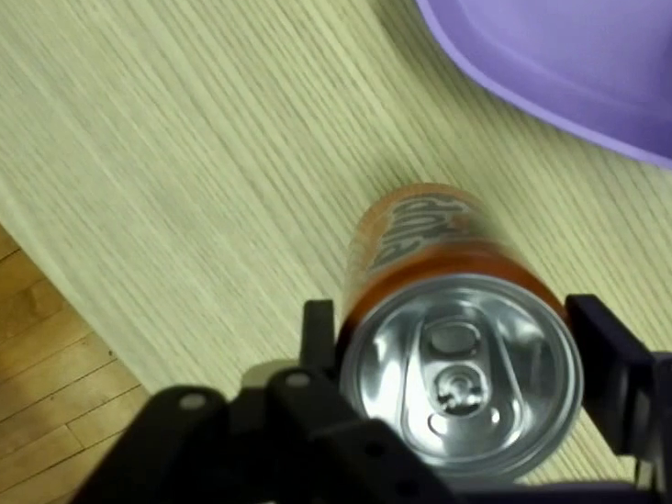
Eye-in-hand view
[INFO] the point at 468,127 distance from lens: 270 millimetres
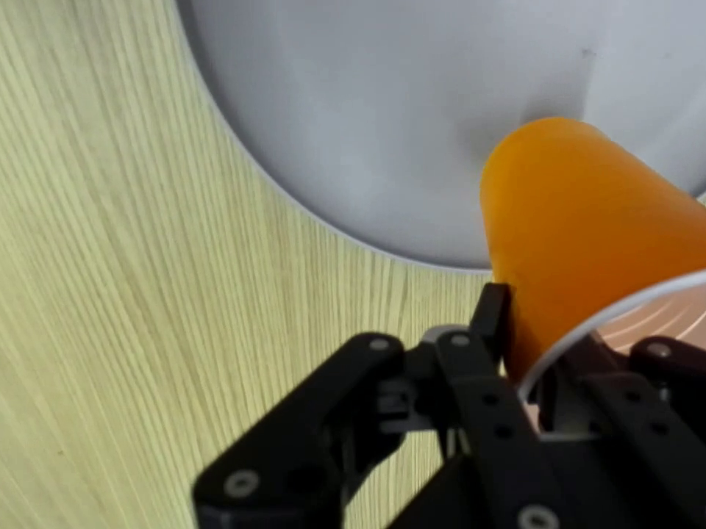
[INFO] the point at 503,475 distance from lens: 77 millimetres
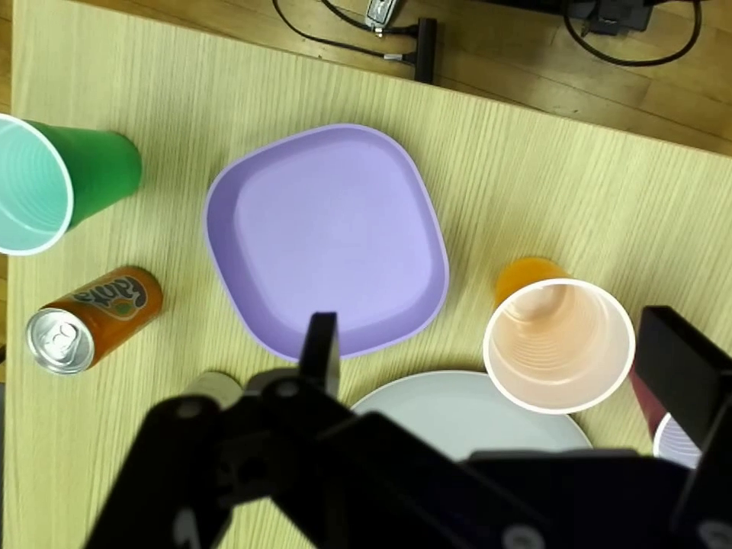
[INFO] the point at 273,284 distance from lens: 491 millimetres
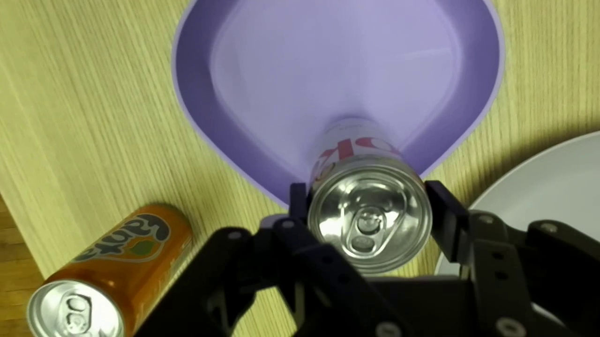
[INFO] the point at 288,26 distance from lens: 236 millimetres
